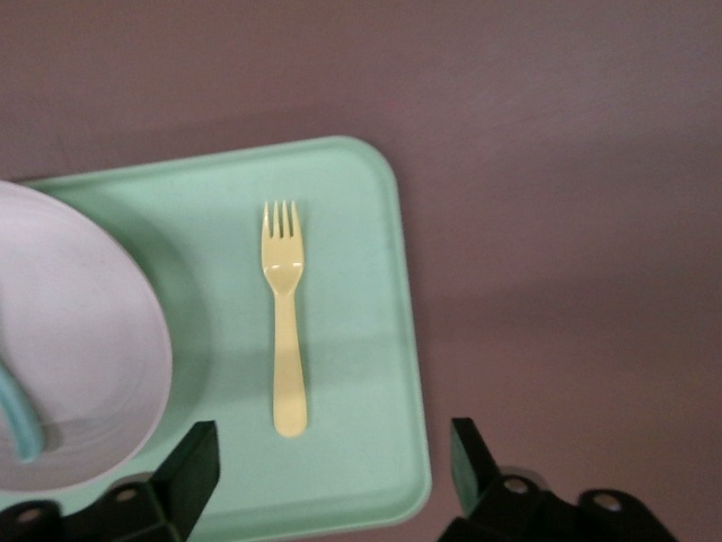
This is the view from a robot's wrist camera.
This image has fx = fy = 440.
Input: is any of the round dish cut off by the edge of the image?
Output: Yes, its left side is out of frame.
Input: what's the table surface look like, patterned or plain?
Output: plain, no printed pattern
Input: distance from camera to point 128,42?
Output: 0.242 metres
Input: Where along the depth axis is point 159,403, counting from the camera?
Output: 0.263 metres
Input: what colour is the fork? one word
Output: yellow
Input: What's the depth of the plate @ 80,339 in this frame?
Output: 0.275 metres
